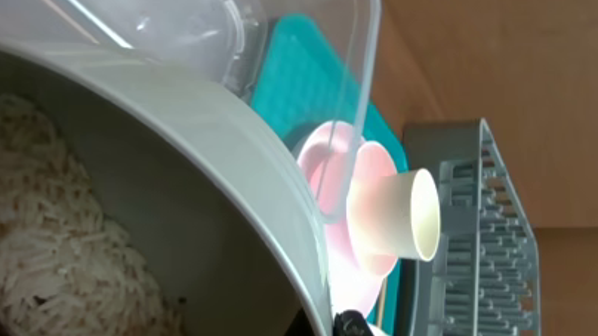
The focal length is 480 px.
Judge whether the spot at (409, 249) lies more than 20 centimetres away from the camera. Yep.
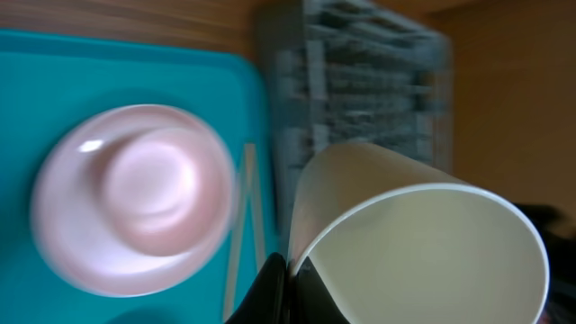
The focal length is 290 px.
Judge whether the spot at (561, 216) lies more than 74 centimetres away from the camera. Nope.
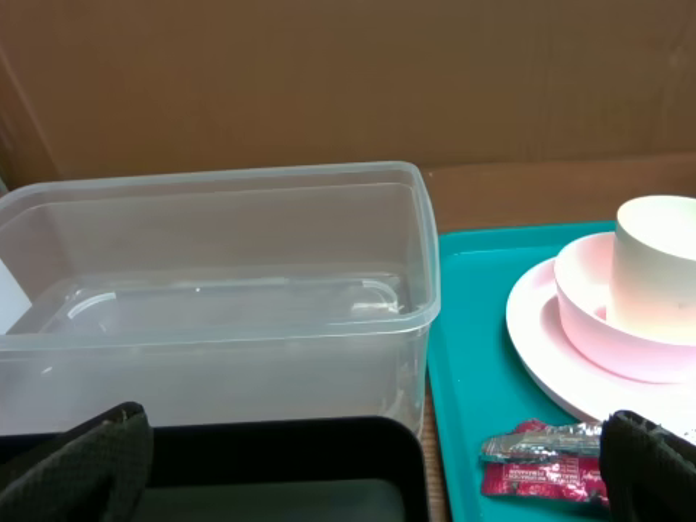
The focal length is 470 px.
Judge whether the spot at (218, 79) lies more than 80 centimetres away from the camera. Nope.
